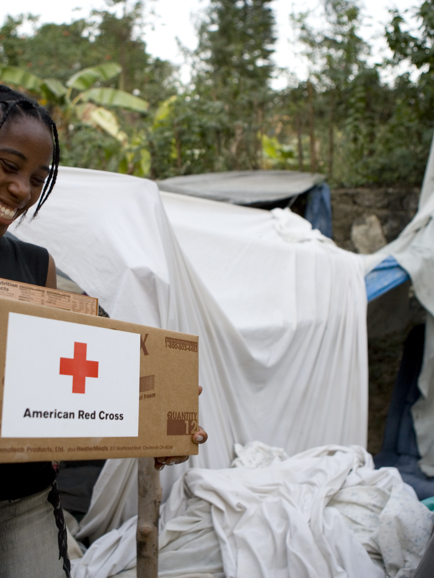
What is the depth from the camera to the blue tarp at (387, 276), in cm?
347.1
